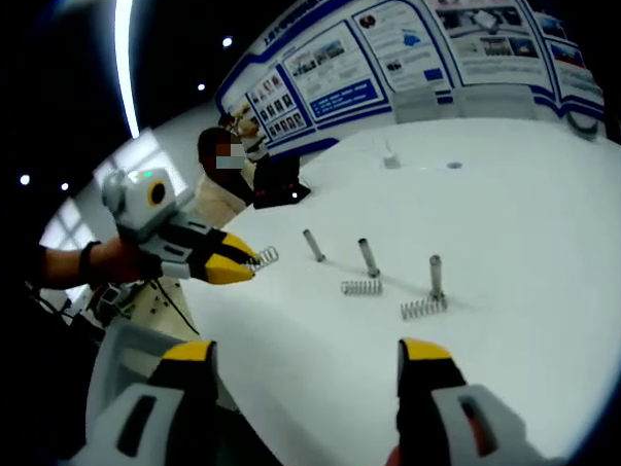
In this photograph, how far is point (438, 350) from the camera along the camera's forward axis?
0.080m

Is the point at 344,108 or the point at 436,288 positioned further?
the point at 344,108

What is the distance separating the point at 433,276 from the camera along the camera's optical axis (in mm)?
186

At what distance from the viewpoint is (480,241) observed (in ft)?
0.736

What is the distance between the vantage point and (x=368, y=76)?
1.775 metres

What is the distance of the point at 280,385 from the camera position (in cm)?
19.4

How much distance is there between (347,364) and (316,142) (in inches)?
124.14

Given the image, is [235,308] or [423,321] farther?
[235,308]

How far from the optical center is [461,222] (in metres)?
0.267

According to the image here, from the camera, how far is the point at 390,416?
0.125m

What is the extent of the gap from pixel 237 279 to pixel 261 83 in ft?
11.712

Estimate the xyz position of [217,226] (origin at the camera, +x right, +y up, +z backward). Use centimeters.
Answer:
(-44.3, 3.2, -97.0)

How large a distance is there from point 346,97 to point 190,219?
8.296 ft

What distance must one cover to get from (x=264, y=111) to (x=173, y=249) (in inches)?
144.19

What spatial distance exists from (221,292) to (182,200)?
4.225 m

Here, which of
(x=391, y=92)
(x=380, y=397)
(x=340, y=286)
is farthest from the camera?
(x=391, y=92)

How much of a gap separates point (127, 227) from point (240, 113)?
14.068 feet

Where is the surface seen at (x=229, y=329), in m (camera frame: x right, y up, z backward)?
(-0.130, -0.154, -0.304)

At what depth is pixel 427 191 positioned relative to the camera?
1.220 feet

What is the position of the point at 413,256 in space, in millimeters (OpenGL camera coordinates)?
(138, -31, -267)

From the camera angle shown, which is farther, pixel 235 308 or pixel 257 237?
pixel 257 237

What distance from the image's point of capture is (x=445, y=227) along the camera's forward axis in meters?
0.277

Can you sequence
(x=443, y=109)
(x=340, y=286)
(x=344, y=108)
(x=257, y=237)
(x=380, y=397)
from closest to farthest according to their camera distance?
(x=380, y=397) → (x=340, y=286) → (x=257, y=237) → (x=443, y=109) → (x=344, y=108)
